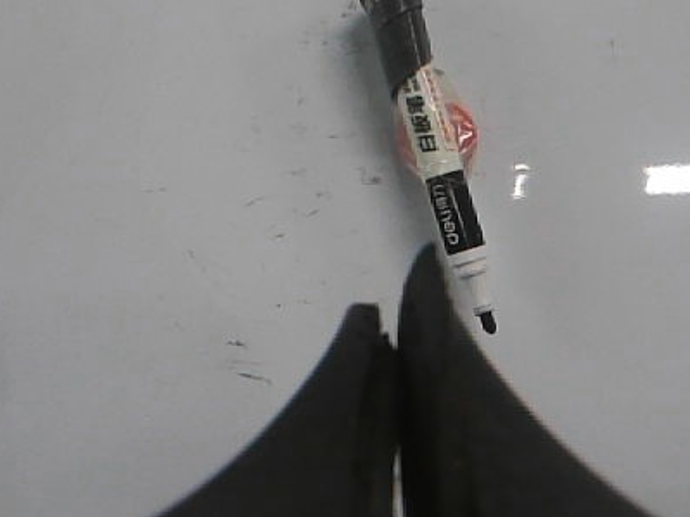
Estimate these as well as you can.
Can you tell how far the marker at x=429, y=147 is from the camera? Approximately 29.5 centimeters.
What's the distance from my viewpoint to the spot at x=87, y=485? Approximately 33.5 centimeters.
What depth does the camera see the spot at x=104, y=495 at? Approximately 33.4 centimeters.
The spot at x=4, y=486 is how far from the camera? Approximately 33.9 centimeters.
Tell me how far into the scene the spot at x=149, y=97 sits, measured from the camera. Approximately 33.6 centimeters.
Depth of the spot at x=289, y=92 from the viewer? Approximately 32.8 centimeters.
the spot at x=573, y=137 further than 43 centimeters from cam
Reply YES or NO. NO.
